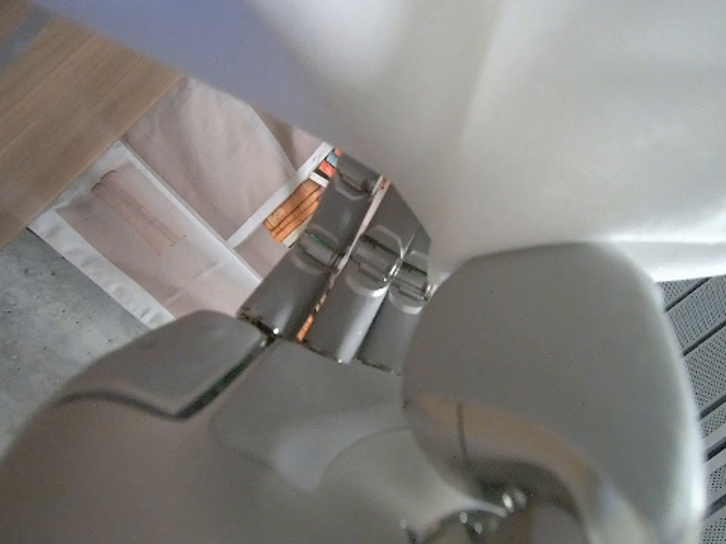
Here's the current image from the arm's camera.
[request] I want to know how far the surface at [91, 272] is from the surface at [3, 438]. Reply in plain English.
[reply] The vector from the surface at [91, 272] to the surface at [3, 438] has a length of 228 mm.
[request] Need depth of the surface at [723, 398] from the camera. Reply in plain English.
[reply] The surface at [723, 398] is at a depth of 967 mm.
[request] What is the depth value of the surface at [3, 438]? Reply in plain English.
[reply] The surface at [3, 438] has a depth from the camera of 463 mm.
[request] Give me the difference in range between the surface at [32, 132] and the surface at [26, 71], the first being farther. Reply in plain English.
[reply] The camera's distance to the surface at [32, 132] is greater than its distance to the surface at [26, 71] by 70 mm.
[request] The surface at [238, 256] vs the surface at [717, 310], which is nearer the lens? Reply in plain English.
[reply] Of the surface at [238, 256] and the surface at [717, 310], the camera is closer to the surface at [238, 256].
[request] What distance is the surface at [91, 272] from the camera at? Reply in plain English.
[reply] The surface at [91, 272] appears at a camera distance of 588 mm.
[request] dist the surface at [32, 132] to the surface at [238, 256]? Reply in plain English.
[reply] The distance from the surface at [32, 132] to the surface at [238, 256] is 293 mm.
